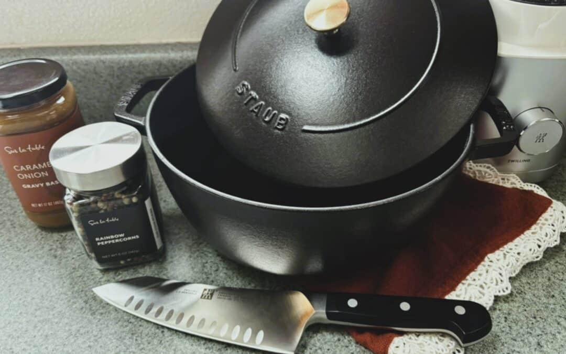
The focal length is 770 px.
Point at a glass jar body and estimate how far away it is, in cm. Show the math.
Position in the image: (119, 223)
Edges: (66, 211), (162, 232)
Size in the image = √((162 − 66)² + (232 − 211)²) = 98 px
Actual size ≈ 7.6 cm
Distance from the camera = focal length × actual size ÷ size in the image = 770 × 7.6 ÷ 98 = 59.7 cm
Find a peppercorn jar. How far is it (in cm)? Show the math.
Position in the image: (110, 194)
Edges: (86, 125), (134, 263)
Size in the image = √((134 − 86)² + (263 − 125)²) = 146 px
Actual size ≈ 11.2 cm
Distance from the camera = focal length × actual size ÷ size in the image = 770 × 11.2 ÷ 146 = 59.1 cm
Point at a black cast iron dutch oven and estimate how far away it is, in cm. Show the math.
Position in the image: (274, 204)
Edges: (116, 117), (410, 227)
Size in the image = √((410 − 116)² + (227 − 117)²) = 314 px
Actual size ≈ 22.7 cm
Distance from the camera = focal length × actual size ÷ size in the image = 770 × 22.7 ÷ 314 = 55.7 cm
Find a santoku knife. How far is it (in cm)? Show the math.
Position in the image: (288, 311)
Edges: (96, 291), (489, 322)
Size in the image = √((489 − 96)² + (322 − 291)²) = 394 px
Actual size ≈ 29.0 cm
Distance from the camera = focal length × actual size ÷ size in the image = 770 × 29.0 ÷ 394 = 56.7 cm
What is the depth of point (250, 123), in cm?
53.5
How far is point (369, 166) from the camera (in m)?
0.511
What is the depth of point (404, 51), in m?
0.518
